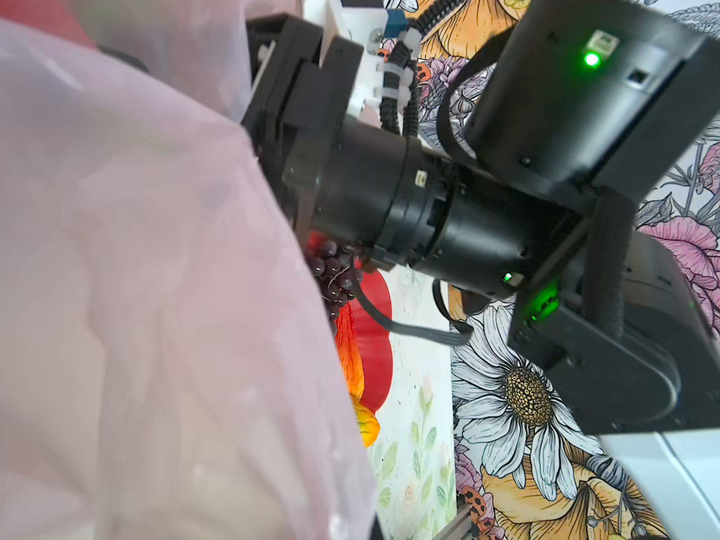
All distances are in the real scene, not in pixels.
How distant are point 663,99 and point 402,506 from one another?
1.919 feet

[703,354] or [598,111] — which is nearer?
[598,111]

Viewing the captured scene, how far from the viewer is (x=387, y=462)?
1.745 feet

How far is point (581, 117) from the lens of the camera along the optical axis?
4.81 inches

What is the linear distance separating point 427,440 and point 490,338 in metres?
0.27

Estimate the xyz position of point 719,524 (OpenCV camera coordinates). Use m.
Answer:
(0.167, 0.111, 0.183)

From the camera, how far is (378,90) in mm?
196

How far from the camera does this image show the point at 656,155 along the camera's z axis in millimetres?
125

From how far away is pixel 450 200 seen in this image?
0.16m

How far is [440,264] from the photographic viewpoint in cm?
17.0

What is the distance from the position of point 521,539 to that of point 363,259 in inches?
31.22

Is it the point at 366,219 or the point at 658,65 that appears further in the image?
the point at 366,219

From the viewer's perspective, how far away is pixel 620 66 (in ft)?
0.37

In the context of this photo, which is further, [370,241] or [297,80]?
[370,241]

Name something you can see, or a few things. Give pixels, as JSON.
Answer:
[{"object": "bag", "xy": [61, 281]}]

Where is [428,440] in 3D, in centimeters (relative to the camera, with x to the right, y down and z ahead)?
(11.8, 28.2, 64.9)

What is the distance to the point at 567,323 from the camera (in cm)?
14.3
